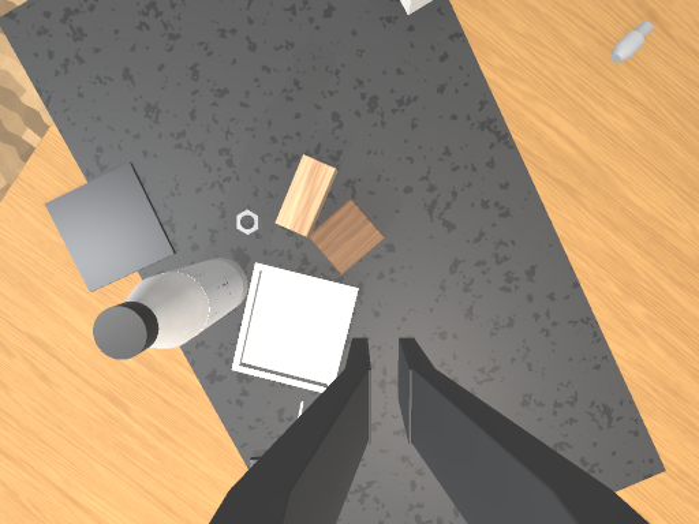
3D dist the block at (346,236) to the tile at (111,227) (centimetres) ... 21.7
the plug at (631,42) depth (centimetres) ... 32.8
d(the spot at pixel (376,254), the plug at (631,42)) (centimetres) ... 26.5
the tile at (111,227) distance to camera (centimetres) ... 37.4
the block at (346,236) depth estimate (centimetres) ... 34.1
range to the spot at pixel (544,41) (centimetres) ... 34.5
farther of the nut at (242,221) and the bottle at (171,309) ... nut
distance camera to the spot at pixel (361,481) (centimetres) ... 39.6
